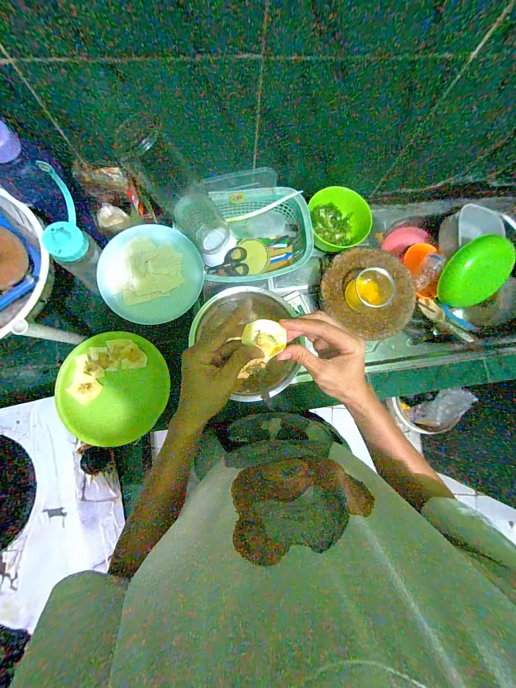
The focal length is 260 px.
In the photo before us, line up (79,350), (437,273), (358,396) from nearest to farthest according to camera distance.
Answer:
(358,396) < (79,350) < (437,273)

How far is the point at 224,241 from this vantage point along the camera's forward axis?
57.1 cm

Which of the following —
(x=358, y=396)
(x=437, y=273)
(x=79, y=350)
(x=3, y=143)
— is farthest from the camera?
(x=437, y=273)

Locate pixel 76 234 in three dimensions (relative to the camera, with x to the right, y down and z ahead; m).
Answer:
(-0.289, -0.175, 0.410)

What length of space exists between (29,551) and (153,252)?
0.597m

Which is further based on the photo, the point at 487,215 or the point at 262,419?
the point at 487,215

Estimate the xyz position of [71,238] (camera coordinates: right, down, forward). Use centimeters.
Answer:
(-29.4, -16.6, 40.7)

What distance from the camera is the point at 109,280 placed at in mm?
444

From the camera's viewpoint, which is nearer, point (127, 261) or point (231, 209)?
point (127, 261)

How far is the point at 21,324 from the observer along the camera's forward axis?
400 mm

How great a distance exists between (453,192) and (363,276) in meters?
0.348

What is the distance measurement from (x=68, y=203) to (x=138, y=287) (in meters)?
0.154

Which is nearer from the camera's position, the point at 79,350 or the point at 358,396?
the point at 358,396

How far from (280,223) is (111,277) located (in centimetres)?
37.6

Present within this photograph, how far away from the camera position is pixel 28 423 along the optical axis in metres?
0.506

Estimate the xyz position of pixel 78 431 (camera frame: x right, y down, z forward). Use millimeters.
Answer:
(-322, 156, 462)

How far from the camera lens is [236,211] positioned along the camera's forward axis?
1.859 feet

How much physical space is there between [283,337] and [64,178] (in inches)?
17.37

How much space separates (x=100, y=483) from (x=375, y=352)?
0.673m

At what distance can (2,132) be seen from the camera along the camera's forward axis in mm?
340

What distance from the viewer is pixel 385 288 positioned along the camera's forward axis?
58.9 centimetres

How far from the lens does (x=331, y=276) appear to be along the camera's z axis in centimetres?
56.7

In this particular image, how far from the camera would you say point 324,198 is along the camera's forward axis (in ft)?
2.051
